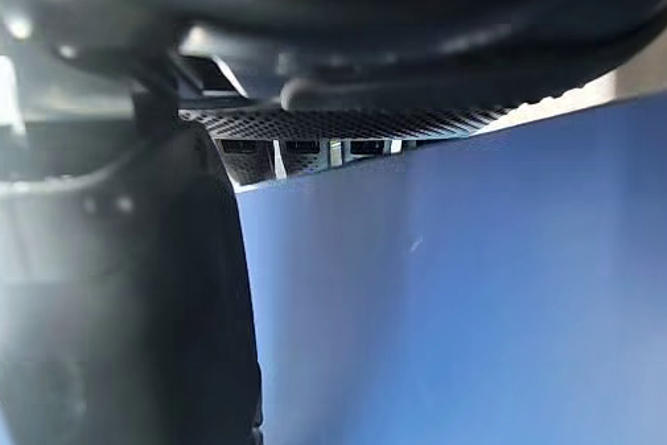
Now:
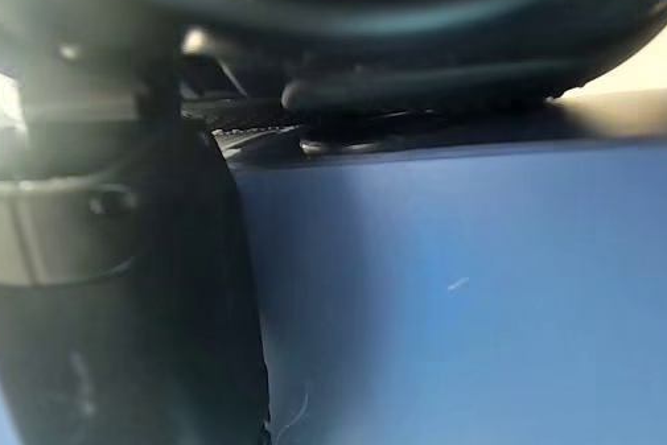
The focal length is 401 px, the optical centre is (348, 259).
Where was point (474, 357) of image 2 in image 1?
out of view
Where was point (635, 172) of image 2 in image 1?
out of view
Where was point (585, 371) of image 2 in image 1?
out of view
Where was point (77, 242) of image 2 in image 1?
moved
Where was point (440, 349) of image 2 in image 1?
out of view
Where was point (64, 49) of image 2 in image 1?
moved
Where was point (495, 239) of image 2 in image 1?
out of view
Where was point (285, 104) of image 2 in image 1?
on the gripper
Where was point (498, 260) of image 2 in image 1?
out of view
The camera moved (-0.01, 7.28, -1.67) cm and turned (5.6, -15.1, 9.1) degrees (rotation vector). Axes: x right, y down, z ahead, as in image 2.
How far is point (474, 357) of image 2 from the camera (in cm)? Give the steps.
Match in image 1: out of view, so can't triangulate
Estimated depth ~ 8.0 cm
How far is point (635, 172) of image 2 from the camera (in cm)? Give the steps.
Match in image 1: out of view, so can't triangulate
Estimated depth ~ 6.3 cm
